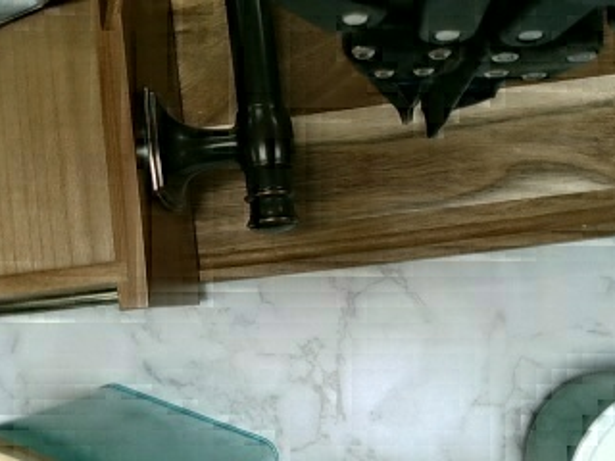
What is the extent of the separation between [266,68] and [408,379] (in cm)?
18.6

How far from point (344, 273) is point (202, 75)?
5.51 inches

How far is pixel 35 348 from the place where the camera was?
1.162 ft

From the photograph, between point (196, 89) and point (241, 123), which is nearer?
point (241, 123)

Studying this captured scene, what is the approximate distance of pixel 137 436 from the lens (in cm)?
27.6

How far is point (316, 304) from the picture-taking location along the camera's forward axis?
340 mm

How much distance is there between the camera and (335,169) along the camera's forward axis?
1.087ft

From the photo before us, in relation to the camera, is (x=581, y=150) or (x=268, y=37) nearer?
(x=268, y=37)

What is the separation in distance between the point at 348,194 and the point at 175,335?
0.425ft

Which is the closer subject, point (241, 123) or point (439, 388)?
point (241, 123)

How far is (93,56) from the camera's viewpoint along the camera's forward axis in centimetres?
32.7

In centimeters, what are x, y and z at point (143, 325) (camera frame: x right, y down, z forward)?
(-9.6, 5.6, 34.9)

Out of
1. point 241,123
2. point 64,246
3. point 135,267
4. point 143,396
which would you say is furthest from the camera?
point 143,396

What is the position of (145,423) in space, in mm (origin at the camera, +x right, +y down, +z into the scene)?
(-81, 97, 299)

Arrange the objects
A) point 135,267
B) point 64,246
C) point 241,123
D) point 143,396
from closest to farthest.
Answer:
point 135,267, point 241,123, point 64,246, point 143,396

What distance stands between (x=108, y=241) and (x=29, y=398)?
114mm

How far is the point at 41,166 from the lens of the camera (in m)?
0.324

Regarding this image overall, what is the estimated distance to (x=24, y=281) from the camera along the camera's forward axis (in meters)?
0.249

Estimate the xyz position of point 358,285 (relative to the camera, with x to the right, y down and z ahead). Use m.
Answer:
(0.029, 0.031, 0.339)

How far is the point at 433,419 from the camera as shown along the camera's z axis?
332 mm

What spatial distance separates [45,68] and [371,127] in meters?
0.184

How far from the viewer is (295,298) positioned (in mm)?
341

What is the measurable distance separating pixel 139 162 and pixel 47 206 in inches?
4.17
